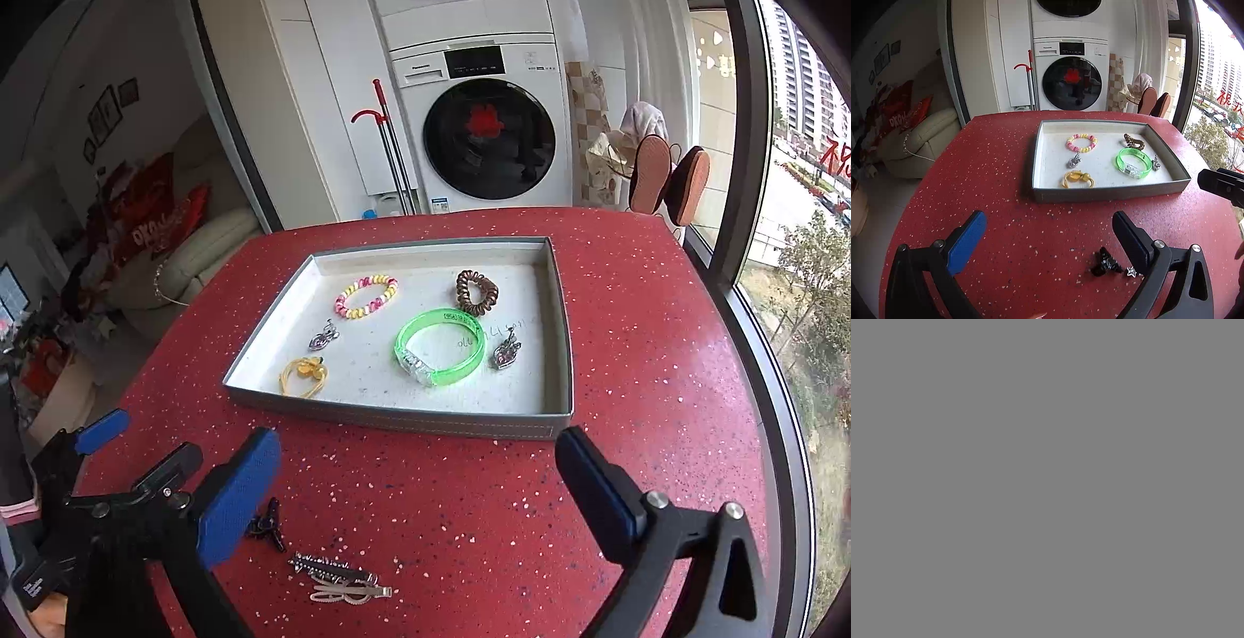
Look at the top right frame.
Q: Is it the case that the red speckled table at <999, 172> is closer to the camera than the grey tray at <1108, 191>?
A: No.
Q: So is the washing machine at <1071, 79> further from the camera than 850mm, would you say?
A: Yes.
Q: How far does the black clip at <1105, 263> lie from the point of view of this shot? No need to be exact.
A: Roughly 14cm from the viewpoint.
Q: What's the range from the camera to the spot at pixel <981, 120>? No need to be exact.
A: The camera is 49cm from the spot at pixel <981, 120>.
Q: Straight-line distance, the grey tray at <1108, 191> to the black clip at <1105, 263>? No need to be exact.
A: Around 10cm.
